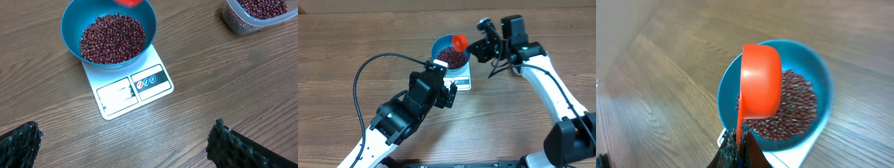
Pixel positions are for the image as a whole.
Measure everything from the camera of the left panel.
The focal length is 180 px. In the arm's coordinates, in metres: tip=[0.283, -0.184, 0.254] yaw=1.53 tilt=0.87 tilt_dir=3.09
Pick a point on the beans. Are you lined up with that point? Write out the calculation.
Beans: at (112, 38)
Going straight down, the gripper lands at: (123, 144)
Gap right in the image: about -0.027 m
Gap up in the image: about 0.192 m
Image right, in the arm's axes = (cos(yaw), sin(yaw)) = (cos(1.53), sin(1.53)) = (0.041, 0.999)
Image up, in the arm's axes = (-sin(yaw), cos(yaw)) = (-0.999, 0.041)
Move = gap right * image right + gap up * image up = -0.027 * (0.041, 0.999) + 0.192 * (-0.999, 0.041) = (-0.193, -0.019) m
Goal = tip + move = (0.283, -0.184) + (-0.193, -0.019) = (0.090, -0.203) m
Length of the move = sqrt((-0.193)^2 + (-0.019)^2) = 0.194 m
Lined up (within 0.02 m)? 0.194 >= 0.02, so no
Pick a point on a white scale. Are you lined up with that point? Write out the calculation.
White scale: at (135, 88)
Going straight down, the gripper lands at: (123, 144)
Gap right in the image: about 0.021 m
Gap up in the image: about 0.102 m
Image right, in the arm's axes = (cos(yaw), sin(yaw)) = (cos(1.53), sin(1.53)) = (0.041, 0.999)
Image up, in the arm's axes = (-sin(yaw), cos(yaw)) = (-0.999, 0.041)
Move = gap right * image right + gap up * image up = 0.021 * (0.041, 0.999) + 0.102 * (-0.999, 0.041) = (-0.101, 0.025) m
Goal = tip + move = (0.283, -0.184) + (-0.101, 0.025) = (0.182, -0.159) m
Length of the move = sqrt((-0.101)^2 + 0.025^2) = 0.104 m
Lined up (within 0.02 m)? 0.104 >= 0.02, so no
